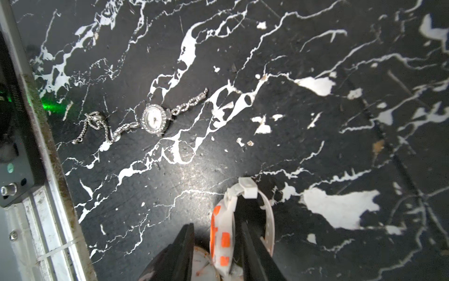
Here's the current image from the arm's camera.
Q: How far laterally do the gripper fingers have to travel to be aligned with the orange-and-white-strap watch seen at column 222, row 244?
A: left 3 millimetres
